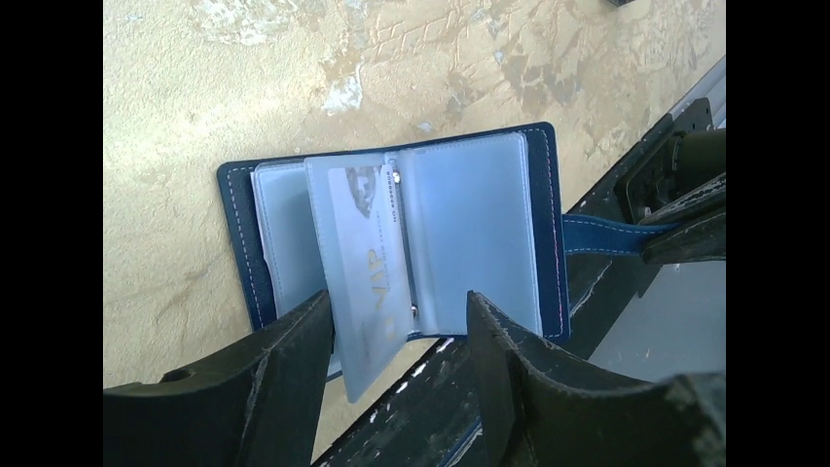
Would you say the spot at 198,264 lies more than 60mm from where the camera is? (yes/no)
Yes.
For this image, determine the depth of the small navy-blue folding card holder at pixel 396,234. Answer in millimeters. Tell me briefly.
180mm from the camera.
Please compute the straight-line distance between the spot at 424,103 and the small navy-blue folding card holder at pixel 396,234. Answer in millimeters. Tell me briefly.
75mm or so.
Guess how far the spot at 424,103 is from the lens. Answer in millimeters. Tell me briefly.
Around 203mm.
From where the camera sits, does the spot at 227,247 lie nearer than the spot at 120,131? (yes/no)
No.
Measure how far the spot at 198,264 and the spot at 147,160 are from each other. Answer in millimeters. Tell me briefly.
Best guess: 41mm.
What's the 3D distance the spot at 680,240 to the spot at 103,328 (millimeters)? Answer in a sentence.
I'd say 212mm.
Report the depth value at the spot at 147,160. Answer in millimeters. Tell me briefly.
Approximately 134mm.
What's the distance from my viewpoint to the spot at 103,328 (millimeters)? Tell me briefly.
Close to 130mm.
